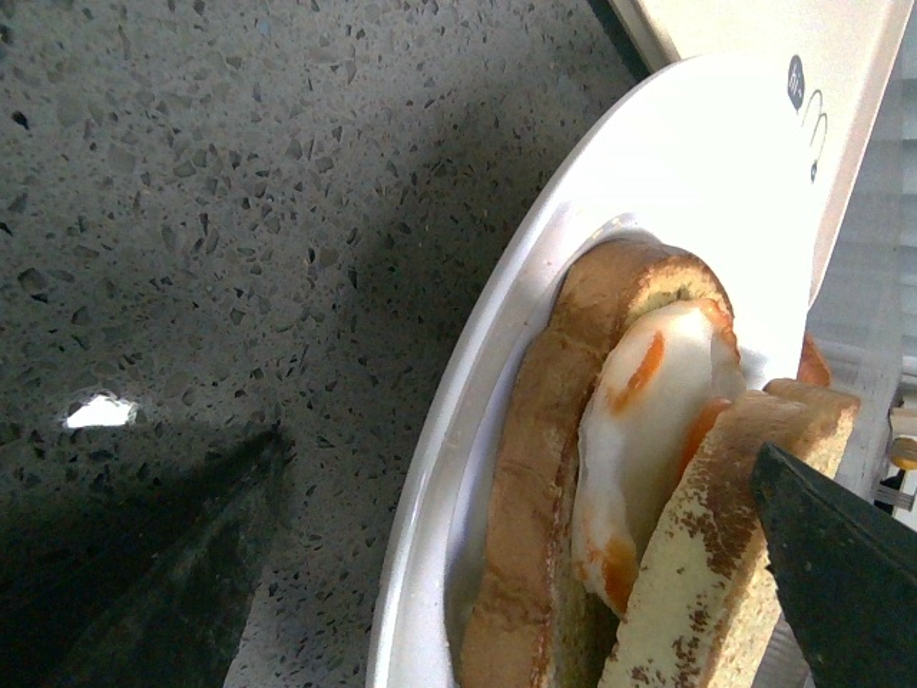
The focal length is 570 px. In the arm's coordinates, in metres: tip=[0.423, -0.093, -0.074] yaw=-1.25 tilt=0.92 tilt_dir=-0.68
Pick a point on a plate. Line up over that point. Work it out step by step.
Plate: at (695, 165)
Spot straight below the gripper: (410, 431)
Gap right in the image ~ 0.061 m
Gap up in the image ~ 0.062 m
Image right, in the arm's axes = (cos(yaw), sin(yaw)) = (cos(-1.25), sin(-1.25)) = (0.315, -0.949)
Image up, in the arm's axes = (-sin(yaw), cos(yaw)) = (0.949, 0.315)
Move = gap right * image right + gap up * image up = 0.061 * (0.315, -0.949) + 0.062 * (0.949, 0.315) = (0.078, -0.038) m
Target = tip + move = (0.423, -0.093) + (0.078, -0.038) = (0.501, -0.131) m
Distance to move = sqrt(0.078**2 + (-0.038)**2) = 0.087 m
Lined up before the move (within 0.02 m)? 0.087 >= 0.02, so no
